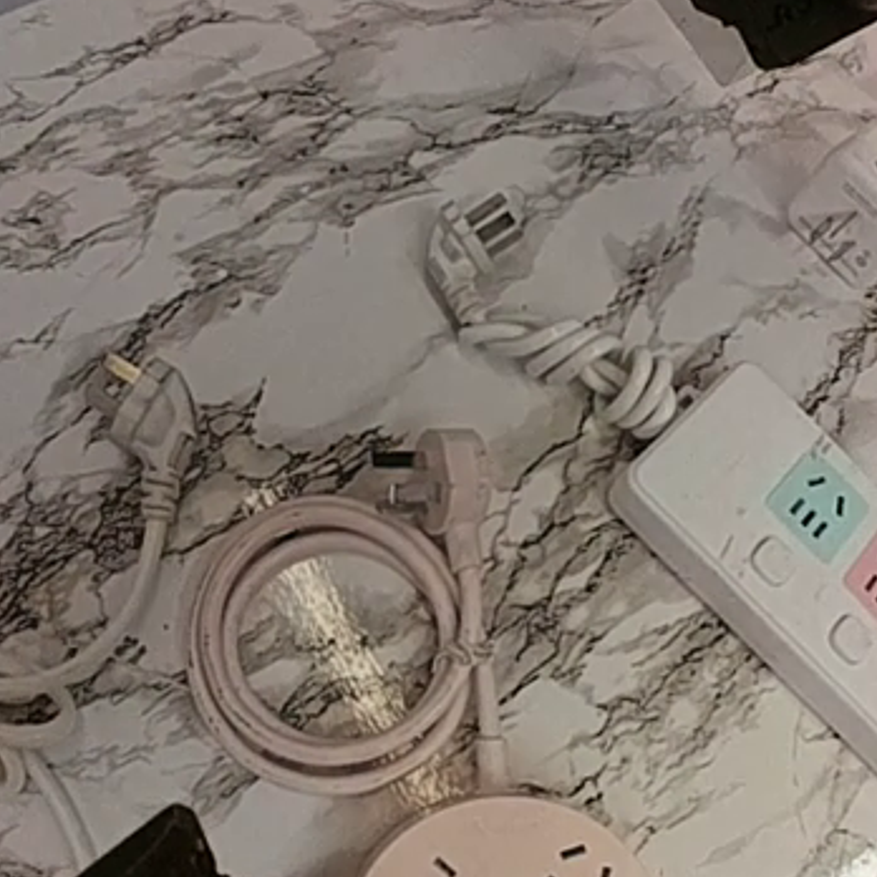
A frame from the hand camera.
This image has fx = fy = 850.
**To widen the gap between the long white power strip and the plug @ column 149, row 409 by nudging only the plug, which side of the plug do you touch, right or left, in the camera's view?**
right

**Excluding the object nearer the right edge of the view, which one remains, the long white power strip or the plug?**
the plug

